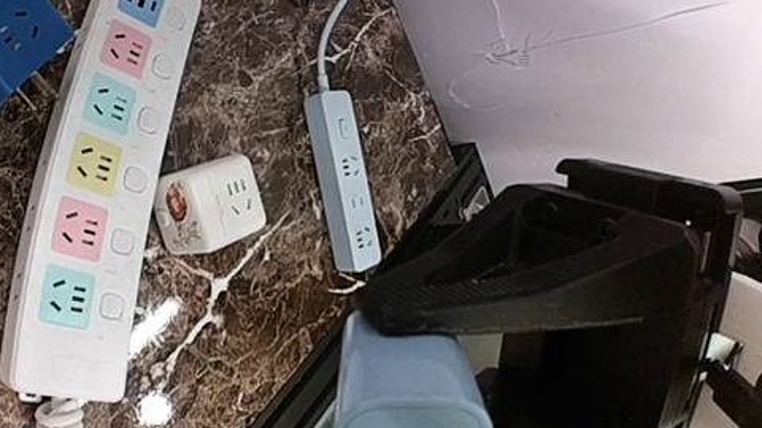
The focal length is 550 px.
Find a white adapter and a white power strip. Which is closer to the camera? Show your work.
White adapter: at (208, 205), depth ≈ 35.0 cm
White power strip: at (96, 179), depth ≈ 31.6 cm
Comparison: 31.6 < 35.0
Answer: white power strip
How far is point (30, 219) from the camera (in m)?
0.290
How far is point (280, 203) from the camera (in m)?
0.481
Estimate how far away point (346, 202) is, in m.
0.509
